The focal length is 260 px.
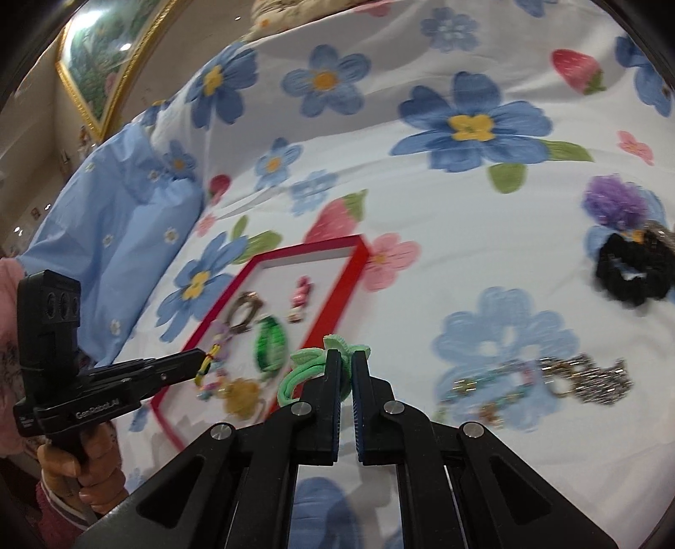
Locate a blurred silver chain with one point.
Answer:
(591, 378)

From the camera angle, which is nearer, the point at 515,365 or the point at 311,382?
the point at 311,382

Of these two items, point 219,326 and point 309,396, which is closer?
point 309,396

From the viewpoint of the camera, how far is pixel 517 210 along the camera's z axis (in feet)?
0.720

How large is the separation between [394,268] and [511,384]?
159 millimetres

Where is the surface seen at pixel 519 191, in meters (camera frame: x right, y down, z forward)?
(0.201, -0.111, 0.230)

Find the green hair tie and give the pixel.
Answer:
(308, 372)

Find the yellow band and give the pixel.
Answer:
(207, 365)

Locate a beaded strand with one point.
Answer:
(494, 389)

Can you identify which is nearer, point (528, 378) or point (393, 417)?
point (393, 417)

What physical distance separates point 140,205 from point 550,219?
1.066 metres

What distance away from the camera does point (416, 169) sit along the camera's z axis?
34.4 cm

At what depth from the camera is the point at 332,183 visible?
1.441 ft

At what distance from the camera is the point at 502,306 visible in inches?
6.90

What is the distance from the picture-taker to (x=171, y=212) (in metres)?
0.638

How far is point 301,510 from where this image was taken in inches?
5.12

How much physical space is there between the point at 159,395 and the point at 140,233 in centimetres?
59.3

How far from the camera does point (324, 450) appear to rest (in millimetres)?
65

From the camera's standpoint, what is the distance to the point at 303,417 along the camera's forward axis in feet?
0.241

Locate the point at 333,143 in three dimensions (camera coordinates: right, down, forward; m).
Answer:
(-0.020, -0.301, 0.475)

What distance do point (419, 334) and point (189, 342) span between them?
0.304 metres
